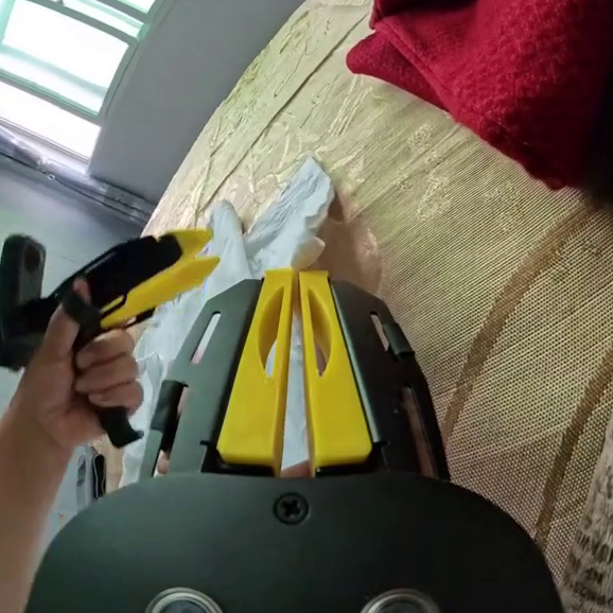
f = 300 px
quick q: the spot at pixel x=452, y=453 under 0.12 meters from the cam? No.
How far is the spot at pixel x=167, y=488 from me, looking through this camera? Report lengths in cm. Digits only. 4.9
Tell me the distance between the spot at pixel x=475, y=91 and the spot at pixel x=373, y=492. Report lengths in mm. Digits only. 165
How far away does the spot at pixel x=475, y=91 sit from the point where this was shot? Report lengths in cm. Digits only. 10.7
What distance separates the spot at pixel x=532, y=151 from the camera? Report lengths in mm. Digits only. 95
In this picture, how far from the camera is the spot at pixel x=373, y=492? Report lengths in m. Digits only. 0.050
